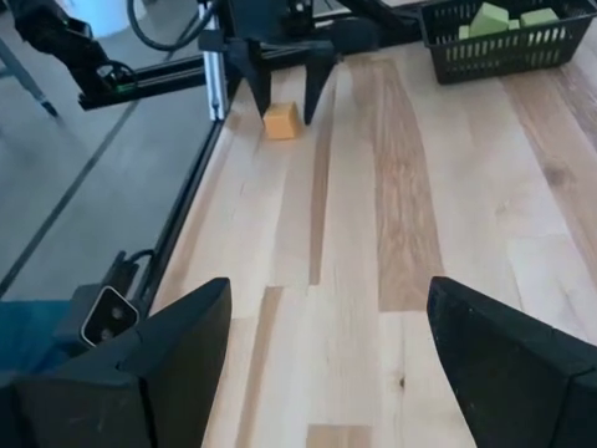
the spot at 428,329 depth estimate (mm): 257
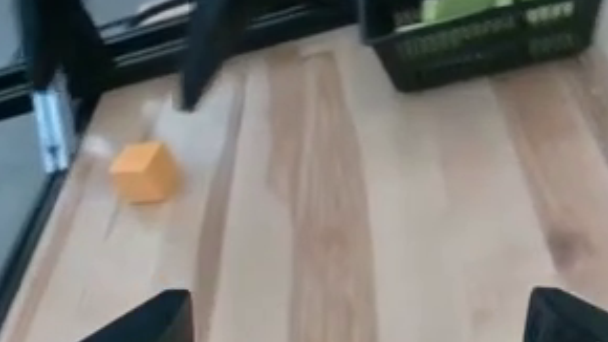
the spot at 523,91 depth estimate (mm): 432
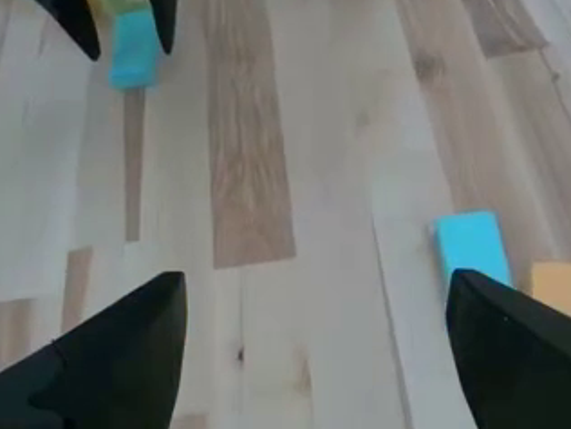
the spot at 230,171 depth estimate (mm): 350
